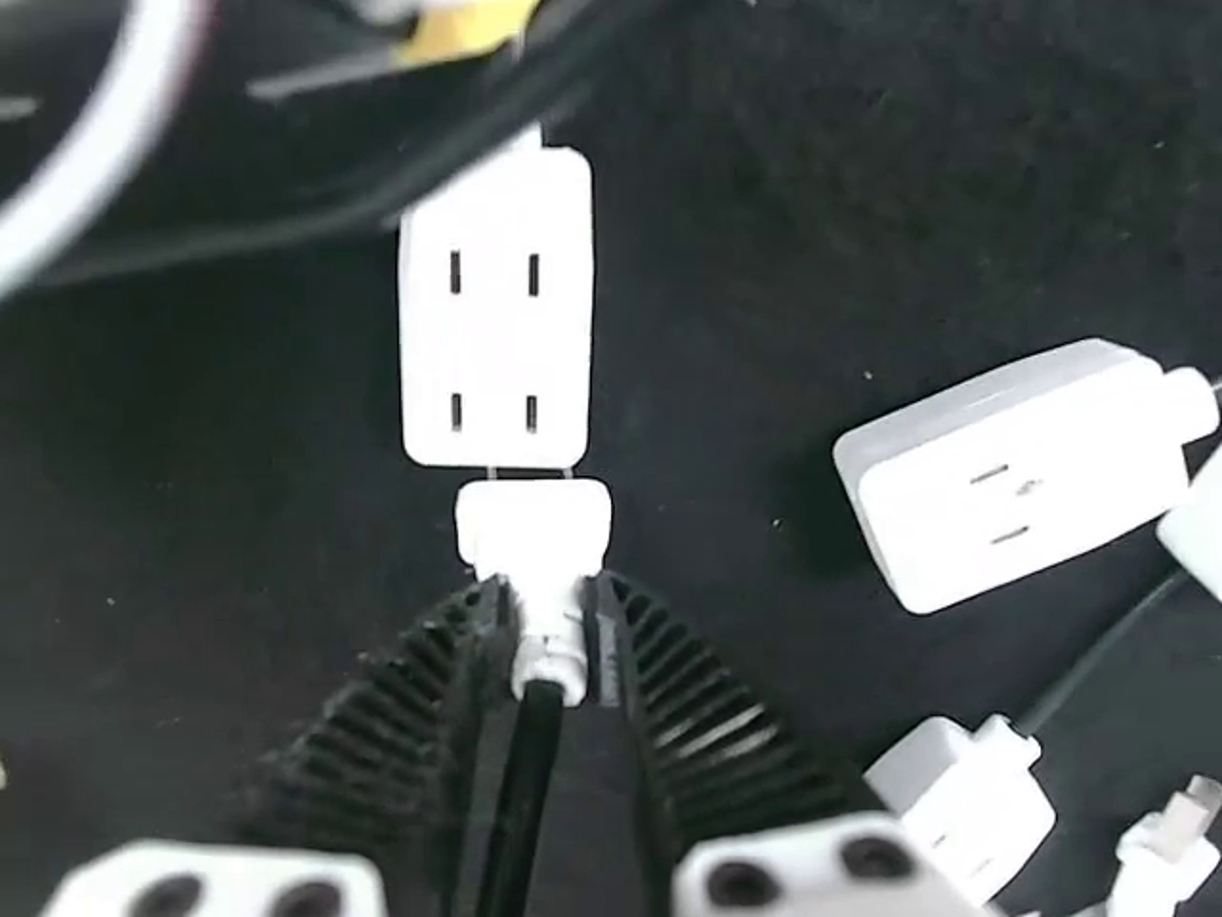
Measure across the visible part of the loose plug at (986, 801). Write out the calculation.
True size ≈ 3.7 cm
Endpoints: (918, 726), (1034, 853)
Size in pixels = √((1034 − 918)² + (853 − 726)²) = 172 px
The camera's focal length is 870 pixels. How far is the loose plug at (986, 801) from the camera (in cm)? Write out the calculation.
Depth = focal length × true size / size in pixels = 870 × 3.7 / 172 = 18.7 cm
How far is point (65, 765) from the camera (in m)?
0.206
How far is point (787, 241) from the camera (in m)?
0.141
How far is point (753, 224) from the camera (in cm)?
14.0
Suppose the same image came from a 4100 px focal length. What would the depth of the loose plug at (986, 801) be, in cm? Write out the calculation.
Depth = focal length × true size / size in pixels = 4100 × 3.7 / 172 = 88.2 cm
